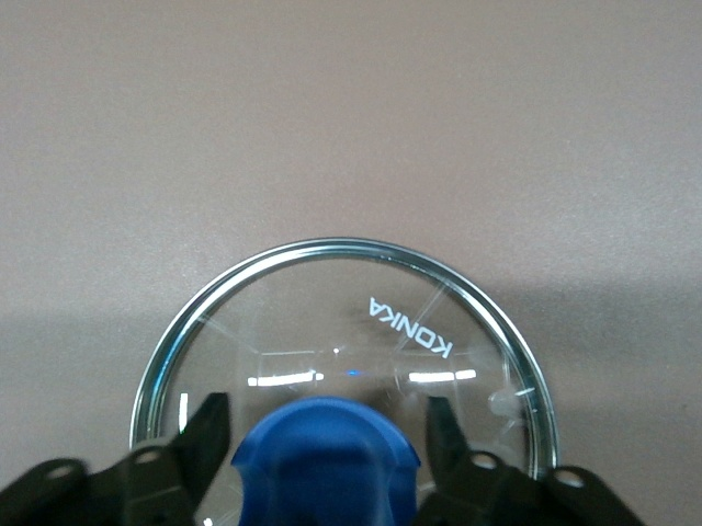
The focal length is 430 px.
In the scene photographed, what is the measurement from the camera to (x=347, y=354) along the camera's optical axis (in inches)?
7.18

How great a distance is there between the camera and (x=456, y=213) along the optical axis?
0.184m

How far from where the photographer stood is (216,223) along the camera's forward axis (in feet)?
0.623

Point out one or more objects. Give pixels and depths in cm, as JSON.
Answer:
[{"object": "blue knob", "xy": [324, 460], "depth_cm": 12.7}]

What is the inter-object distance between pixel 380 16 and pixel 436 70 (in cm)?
3.6

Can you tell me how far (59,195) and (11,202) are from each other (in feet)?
0.077

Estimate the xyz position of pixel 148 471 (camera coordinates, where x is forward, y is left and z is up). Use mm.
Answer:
(104, 51, -51)

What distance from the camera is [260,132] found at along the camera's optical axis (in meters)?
0.191

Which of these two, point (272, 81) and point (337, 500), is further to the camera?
point (272, 81)

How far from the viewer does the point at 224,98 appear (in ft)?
0.635

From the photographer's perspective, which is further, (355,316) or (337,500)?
(355,316)

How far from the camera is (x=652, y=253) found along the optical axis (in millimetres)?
178

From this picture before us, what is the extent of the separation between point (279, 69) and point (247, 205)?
0.211 feet

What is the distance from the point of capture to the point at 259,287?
0.612 ft

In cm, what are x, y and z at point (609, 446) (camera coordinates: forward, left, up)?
(17.4, -10.5, -7.4)

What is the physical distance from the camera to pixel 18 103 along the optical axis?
0.655ft

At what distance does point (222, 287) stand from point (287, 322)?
0.032 meters

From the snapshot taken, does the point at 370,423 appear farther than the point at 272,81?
No
